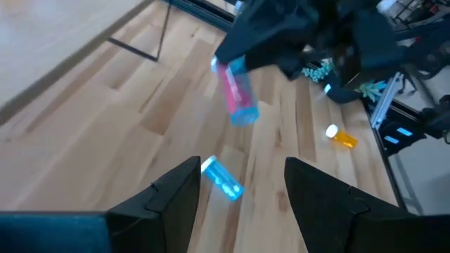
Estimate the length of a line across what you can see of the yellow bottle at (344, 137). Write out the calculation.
Real size ≈ 7.0 cm
Opposite edges: (327, 128), (356, 143)
Size in pixels = √((356 - 327)² + (143 - 128)²) = 33 px
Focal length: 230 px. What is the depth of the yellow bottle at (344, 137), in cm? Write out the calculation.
Depth = focal length × real size / size in pixels = 230 × 7.0 / 33 = 48.8 cm
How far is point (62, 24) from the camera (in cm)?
17.6
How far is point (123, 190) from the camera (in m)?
0.259
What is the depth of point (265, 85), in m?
0.509
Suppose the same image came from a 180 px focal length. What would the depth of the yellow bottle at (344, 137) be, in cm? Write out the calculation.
Depth = focal length × real size / size in pixels = 180 × 7.0 / 33 = 38.2 cm
